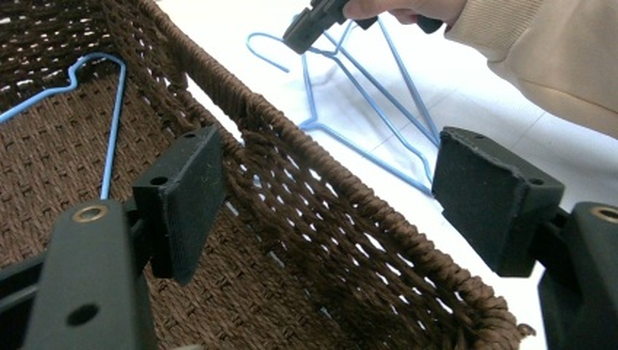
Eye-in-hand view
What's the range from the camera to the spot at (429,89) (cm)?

Approximately 38.1 centimetres

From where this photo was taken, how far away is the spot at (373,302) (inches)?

Approximately 6.1 inches

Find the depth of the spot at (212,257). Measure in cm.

Approximately 22.1 centimetres

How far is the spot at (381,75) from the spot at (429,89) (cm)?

Approximately 6.0 centimetres

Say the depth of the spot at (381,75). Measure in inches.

Approximately 15.2 inches

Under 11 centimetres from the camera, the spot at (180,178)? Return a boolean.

True

